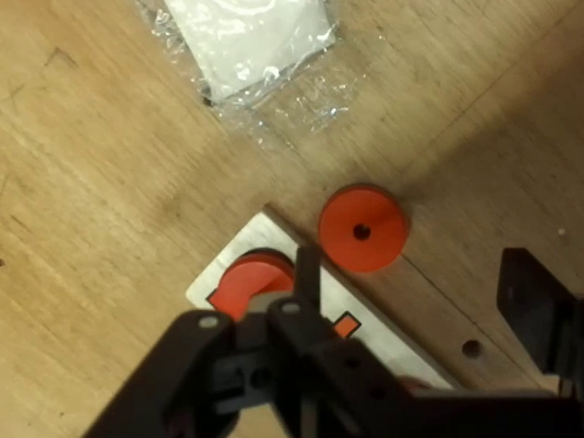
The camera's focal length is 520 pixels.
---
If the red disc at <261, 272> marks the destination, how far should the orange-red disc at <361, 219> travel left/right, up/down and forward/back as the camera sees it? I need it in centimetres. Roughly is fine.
4 left, 2 down, 0 forward
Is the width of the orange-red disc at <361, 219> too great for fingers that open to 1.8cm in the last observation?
yes
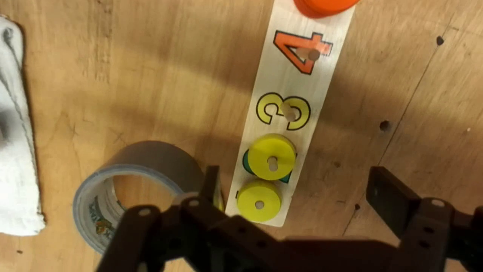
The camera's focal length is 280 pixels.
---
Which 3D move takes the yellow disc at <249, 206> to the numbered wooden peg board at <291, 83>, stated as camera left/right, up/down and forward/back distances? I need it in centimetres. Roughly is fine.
3 right, 10 up, 2 back
